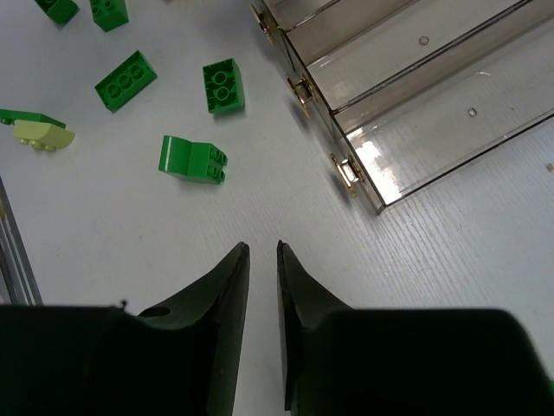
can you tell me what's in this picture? a dark two-fingered gripper is held over a pale surface with some green toy bricks, a yellowish one and a clear divided tray with gold-coloured metal fittings.
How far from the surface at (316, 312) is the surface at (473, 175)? 10.3 inches
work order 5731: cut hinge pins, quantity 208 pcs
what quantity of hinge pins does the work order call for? 208 pcs
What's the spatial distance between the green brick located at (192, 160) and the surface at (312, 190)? 4.4 inches
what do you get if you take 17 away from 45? 45 minus 17 is 28.
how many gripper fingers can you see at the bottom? there are two gripper fingers.
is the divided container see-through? yes, it's made of clear material.
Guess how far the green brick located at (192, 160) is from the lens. 12.0 inches
